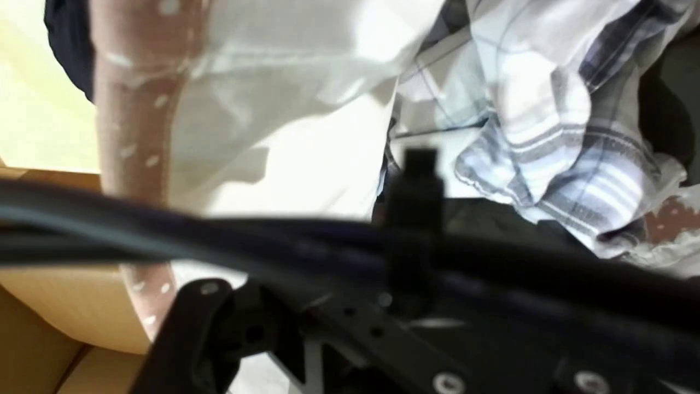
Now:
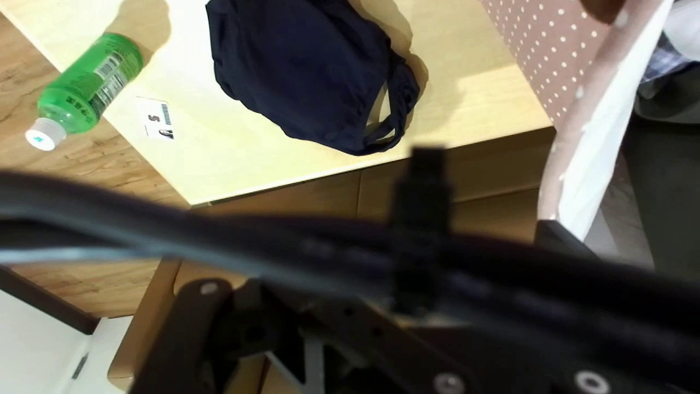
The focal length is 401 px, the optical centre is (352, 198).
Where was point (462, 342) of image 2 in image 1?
on the gripper
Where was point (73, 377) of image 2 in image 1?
out of view
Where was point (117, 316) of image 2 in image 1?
out of view
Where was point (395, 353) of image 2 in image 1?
on the gripper
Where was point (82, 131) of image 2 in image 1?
out of view
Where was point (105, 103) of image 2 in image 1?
out of view
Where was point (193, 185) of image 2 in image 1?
[13, 148]
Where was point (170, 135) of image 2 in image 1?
out of view
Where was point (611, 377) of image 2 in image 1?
on the gripper
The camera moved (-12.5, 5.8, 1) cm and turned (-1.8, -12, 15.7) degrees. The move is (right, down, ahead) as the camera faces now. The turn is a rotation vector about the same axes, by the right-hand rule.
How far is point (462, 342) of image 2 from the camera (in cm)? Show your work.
Same point in image 1: it moves with the camera, so can't triangulate
Depth by eye ≈ 9.1 cm
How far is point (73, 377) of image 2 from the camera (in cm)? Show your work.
Same point in image 1: out of view, so can't triangulate
Depth by eye ≈ 240.6 cm
